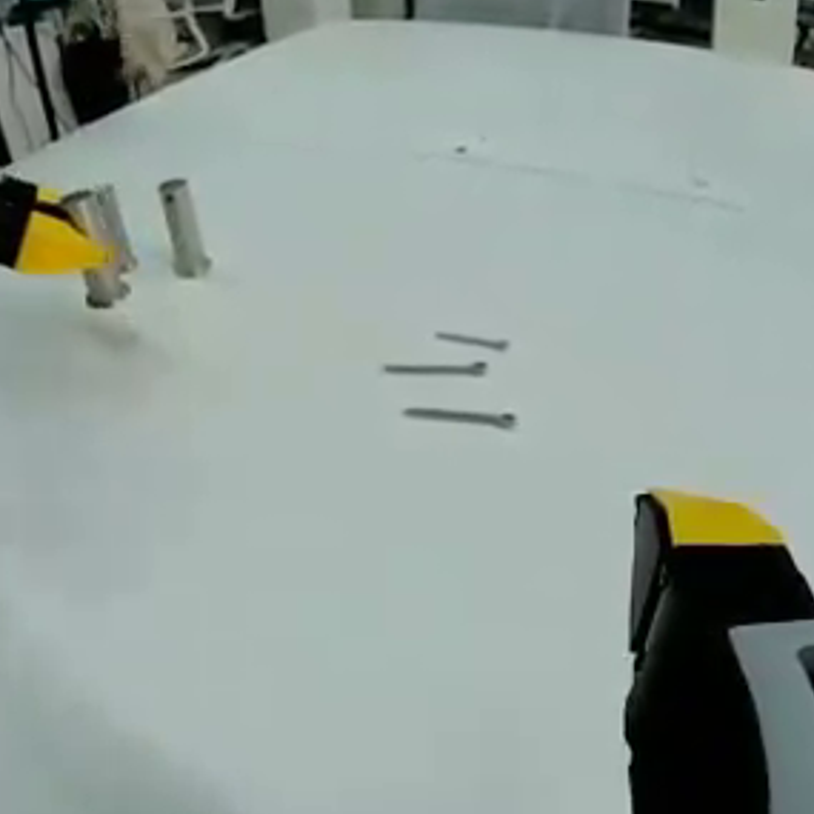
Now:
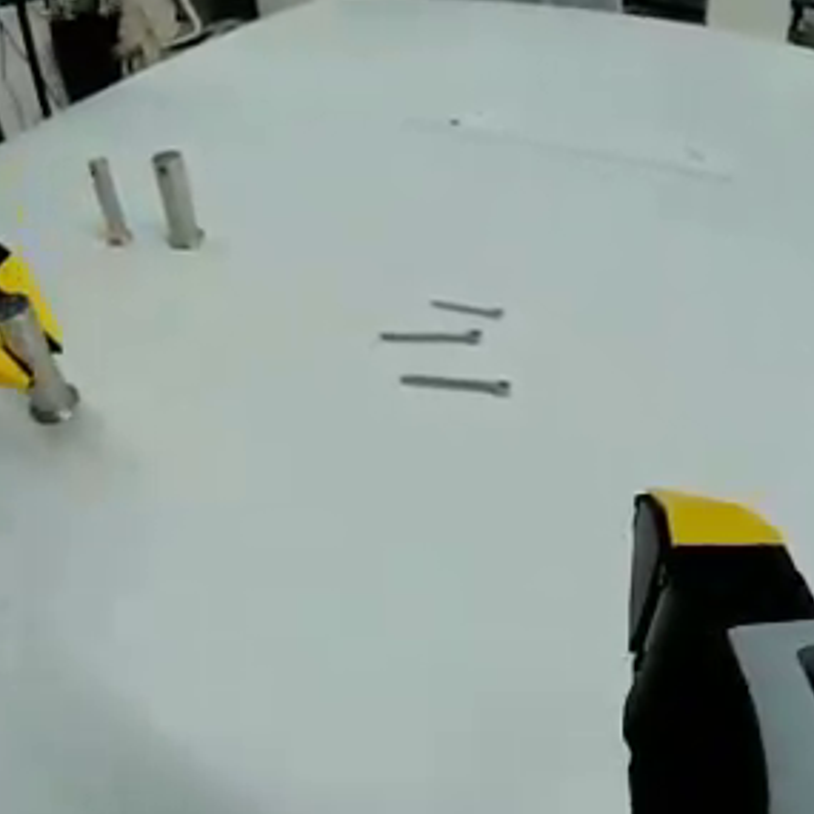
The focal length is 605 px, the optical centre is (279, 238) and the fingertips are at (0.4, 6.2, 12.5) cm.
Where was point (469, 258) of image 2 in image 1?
[472, 285]
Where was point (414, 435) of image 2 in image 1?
[417, 465]
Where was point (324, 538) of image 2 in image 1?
[325, 567]
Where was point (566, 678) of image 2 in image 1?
[565, 698]
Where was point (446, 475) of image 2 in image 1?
[449, 506]
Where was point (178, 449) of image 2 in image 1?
[181, 475]
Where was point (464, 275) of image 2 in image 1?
[467, 305]
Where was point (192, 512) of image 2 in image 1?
[194, 537]
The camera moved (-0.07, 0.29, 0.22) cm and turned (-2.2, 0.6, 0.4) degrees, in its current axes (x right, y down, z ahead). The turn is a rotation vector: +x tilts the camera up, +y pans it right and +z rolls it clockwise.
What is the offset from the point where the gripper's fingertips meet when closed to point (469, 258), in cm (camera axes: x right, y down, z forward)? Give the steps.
Match in image 1: (472, 285)
Lens distortion: small
Corrected for the turn = (472, 285) rotated by (2.2, -0.6, -0.4) degrees = (465, 260)
Disparity in x = 465 - 469 = -4 px, too small to triangulate
Depth: about 35.0 cm
Right of the camera: about 11.4 cm
Down from the camera: about 1.2 cm
Offset = (right, down, depth) - fingertips = (11.4, 1.2, 35.0) - (0.4, 6.2, 12.5) = (11.0, -5.0, 22.5) cm
Between the fingers? no
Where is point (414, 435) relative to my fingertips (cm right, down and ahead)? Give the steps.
Match in image 1: (417, 465)
Lens distortion: too large to triangulate
Depth: about 24.7 cm
Right of the camera: about 5.8 cm
Down from the camera: about 8.6 cm
Offset = (right, down, depth) - fingertips = (5.8, 8.6, 24.7) - (0.4, 6.2, 12.5) = (5.4, 2.4, 12.2) cm
Between the fingers? no
